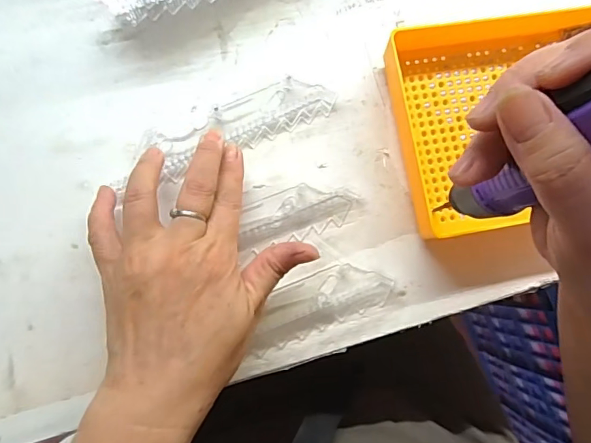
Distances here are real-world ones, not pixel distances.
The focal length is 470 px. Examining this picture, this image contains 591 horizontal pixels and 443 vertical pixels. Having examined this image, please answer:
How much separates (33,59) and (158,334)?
225 mm

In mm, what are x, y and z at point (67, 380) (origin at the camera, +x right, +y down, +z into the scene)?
(-147, 102, 316)

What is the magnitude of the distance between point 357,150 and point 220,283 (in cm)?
14.4

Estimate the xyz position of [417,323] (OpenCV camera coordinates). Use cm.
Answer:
(8.6, 7.2, 33.1)

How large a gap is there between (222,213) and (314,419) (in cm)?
18.3

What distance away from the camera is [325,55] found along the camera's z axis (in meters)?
0.35

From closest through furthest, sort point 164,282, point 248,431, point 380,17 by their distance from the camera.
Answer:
point 164,282
point 380,17
point 248,431

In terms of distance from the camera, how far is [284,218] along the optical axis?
33.4 centimetres

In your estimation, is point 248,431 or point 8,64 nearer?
point 8,64

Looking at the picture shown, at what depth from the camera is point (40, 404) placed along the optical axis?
1.042ft

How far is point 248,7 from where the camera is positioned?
13.86 inches

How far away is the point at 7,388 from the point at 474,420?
0.41 m

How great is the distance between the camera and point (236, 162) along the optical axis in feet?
1.04

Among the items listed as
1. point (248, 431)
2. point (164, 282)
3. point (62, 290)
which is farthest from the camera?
point (248, 431)

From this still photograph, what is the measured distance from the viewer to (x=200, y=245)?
0.27m

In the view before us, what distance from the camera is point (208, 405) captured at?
0.866ft

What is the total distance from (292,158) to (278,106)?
4.0 cm

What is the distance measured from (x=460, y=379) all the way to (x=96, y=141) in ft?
1.35

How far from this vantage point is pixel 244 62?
1.141 feet

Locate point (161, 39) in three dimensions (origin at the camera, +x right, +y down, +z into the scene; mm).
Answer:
(-99, -135, 347)

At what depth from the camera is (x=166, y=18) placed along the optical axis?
34.9 centimetres

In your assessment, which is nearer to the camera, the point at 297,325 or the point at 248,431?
the point at 297,325

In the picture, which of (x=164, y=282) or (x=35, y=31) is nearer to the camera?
(x=164, y=282)
